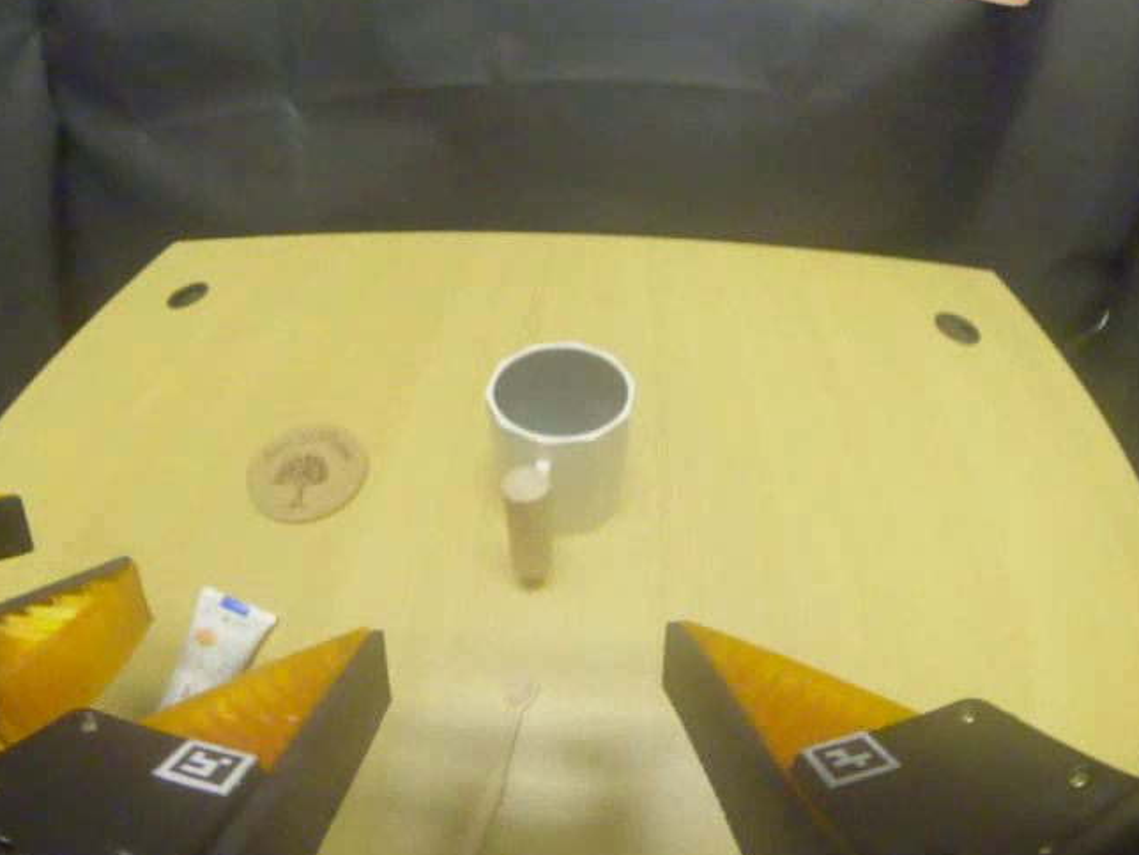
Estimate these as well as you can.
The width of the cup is 64mm.
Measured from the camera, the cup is 347mm away.
